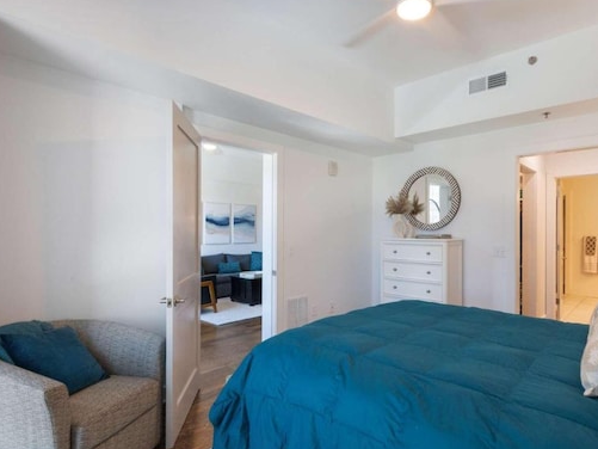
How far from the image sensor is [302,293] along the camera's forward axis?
3999 millimetres

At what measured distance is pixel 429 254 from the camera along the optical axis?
144 inches

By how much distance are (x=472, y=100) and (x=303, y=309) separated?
2733mm

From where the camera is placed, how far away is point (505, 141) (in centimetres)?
356

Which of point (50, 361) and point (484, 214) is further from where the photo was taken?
point (484, 214)

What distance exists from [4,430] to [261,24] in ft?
9.33

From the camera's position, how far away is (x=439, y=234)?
403cm

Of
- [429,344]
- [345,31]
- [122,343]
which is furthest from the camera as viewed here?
[345,31]

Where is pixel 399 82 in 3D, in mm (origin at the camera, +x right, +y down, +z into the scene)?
(1089, -1514, 3841)

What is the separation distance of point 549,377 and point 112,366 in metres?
2.33

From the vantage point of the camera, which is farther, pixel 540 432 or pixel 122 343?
pixel 122 343

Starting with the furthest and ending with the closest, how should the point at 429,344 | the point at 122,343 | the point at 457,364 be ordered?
1. the point at 122,343
2. the point at 429,344
3. the point at 457,364

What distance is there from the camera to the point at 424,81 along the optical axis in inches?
145

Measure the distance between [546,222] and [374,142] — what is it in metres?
2.78

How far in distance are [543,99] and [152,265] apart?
134 inches

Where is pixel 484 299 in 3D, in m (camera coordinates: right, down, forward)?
(1.97, 0.79, 3.67)

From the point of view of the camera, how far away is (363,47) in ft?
10.3

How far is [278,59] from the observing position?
9.63ft

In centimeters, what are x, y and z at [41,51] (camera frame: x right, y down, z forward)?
(-146, -98, 222)

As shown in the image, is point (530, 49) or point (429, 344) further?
point (530, 49)

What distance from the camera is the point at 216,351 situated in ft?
12.7

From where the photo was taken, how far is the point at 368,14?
2.65 metres

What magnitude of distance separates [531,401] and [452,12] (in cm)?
261
